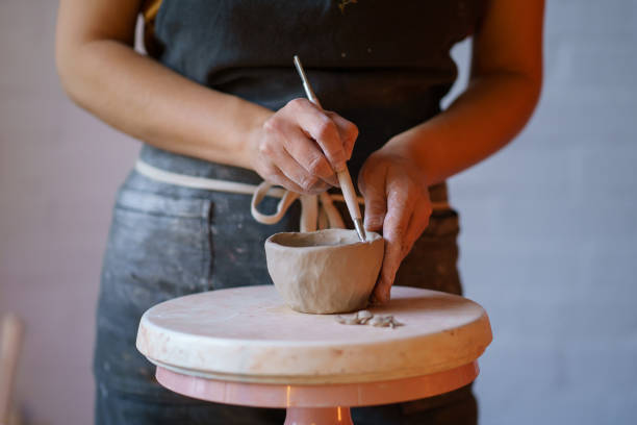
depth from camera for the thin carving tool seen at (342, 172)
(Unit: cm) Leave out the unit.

100.1

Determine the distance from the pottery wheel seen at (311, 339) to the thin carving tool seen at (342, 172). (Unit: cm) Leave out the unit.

19.8

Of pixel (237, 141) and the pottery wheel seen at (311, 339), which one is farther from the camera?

pixel (237, 141)

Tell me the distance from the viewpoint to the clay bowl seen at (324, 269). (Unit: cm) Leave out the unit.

94.6

